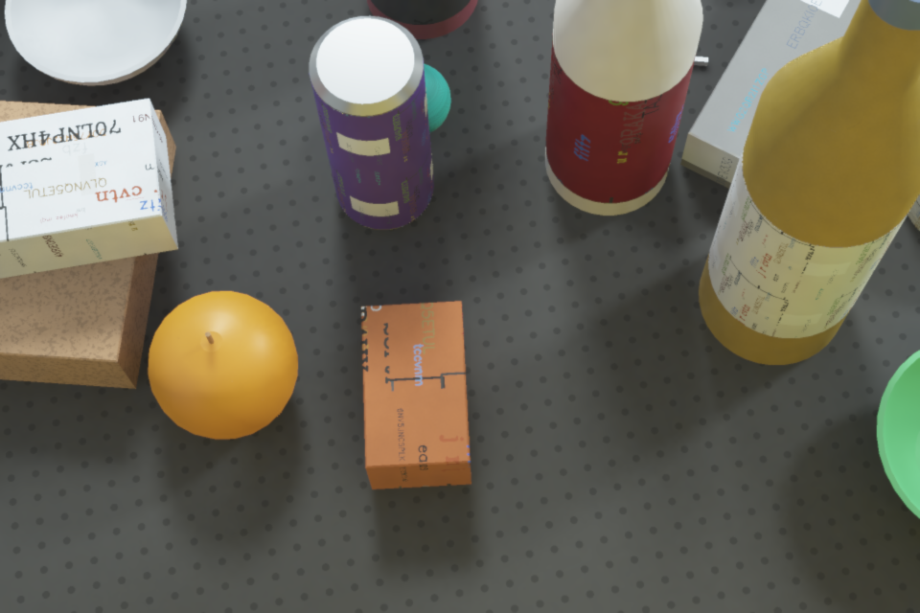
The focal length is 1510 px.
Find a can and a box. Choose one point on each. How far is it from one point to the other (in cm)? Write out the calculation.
Can: at (374, 120), depth ≈ 69.1 cm
Box: at (415, 396), depth ≈ 72.9 cm
Gap in the image plane ≈ 13.0 cm
Depth gap = 72.9 − 69.1 = 3.8 cm
Straight-line distance = √(gap in the image plane² + depth gap²) = √(13.0² + 3.8²) = 13.5 cm
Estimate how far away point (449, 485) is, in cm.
75.4
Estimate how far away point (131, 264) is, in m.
0.757
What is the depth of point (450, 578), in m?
0.738
